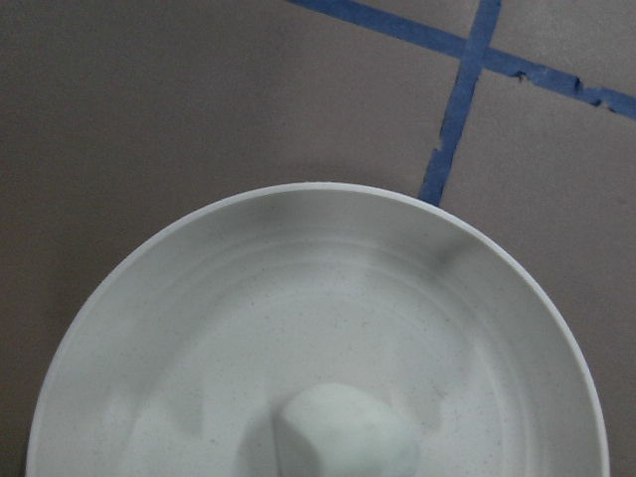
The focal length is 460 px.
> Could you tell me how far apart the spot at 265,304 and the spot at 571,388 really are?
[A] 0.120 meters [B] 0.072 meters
[A] 0.120 meters
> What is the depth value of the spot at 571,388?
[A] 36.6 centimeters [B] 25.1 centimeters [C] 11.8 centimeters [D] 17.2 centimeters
[D] 17.2 centimeters
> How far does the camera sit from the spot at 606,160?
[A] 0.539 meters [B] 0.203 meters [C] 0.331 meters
[B] 0.203 meters
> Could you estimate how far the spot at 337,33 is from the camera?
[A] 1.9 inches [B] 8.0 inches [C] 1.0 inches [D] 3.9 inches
[B] 8.0 inches
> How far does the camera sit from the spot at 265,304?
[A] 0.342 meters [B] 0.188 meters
[B] 0.188 meters
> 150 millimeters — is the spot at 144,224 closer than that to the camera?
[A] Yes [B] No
[B] No
